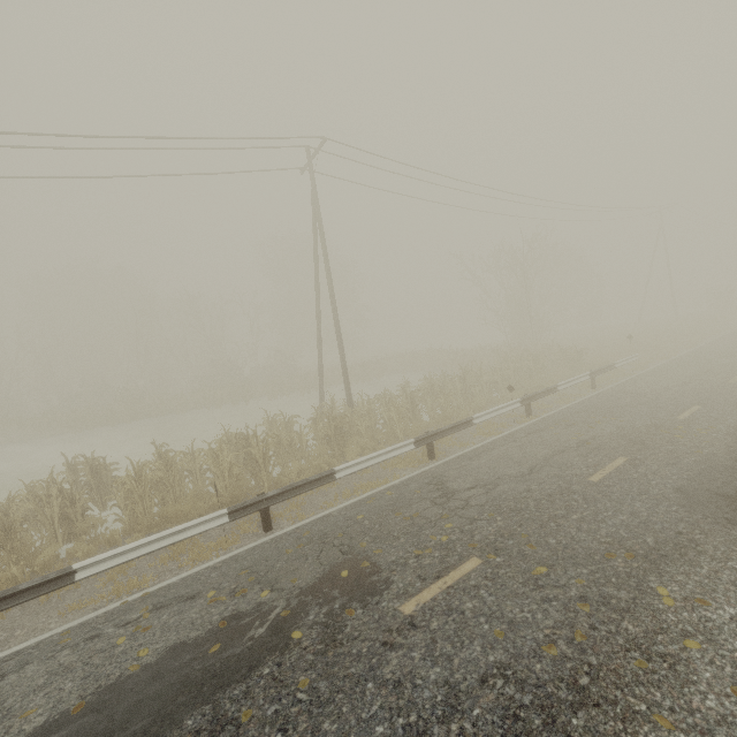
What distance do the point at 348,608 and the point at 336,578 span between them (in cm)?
72

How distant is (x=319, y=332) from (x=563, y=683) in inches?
638

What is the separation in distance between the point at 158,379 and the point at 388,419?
27.8m

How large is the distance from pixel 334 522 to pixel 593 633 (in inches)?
190

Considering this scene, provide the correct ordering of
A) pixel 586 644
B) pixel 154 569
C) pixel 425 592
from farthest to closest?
pixel 154 569, pixel 425 592, pixel 586 644

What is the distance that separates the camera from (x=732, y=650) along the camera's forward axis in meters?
3.83

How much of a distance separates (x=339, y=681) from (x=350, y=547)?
2.59 m

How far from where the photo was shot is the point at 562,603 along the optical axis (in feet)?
15.3

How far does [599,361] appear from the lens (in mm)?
20844

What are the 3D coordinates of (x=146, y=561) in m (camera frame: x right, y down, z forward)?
(-4.65, 4.04, 7.72)

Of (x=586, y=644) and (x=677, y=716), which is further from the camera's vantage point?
(x=586, y=644)

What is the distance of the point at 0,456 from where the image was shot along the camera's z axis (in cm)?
2358

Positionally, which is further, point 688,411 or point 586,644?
point 688,411

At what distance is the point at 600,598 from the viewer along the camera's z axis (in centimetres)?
468

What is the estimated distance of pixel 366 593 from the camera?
5375 mm

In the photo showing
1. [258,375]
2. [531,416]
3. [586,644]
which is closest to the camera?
[586,644]

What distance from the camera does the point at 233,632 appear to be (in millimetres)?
5027

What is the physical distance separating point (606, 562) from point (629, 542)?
671 millimetres

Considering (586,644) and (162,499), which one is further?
(162,499)

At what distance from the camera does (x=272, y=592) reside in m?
5.75

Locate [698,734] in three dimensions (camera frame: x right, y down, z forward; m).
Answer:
(2.84, 3.14, 3.17)
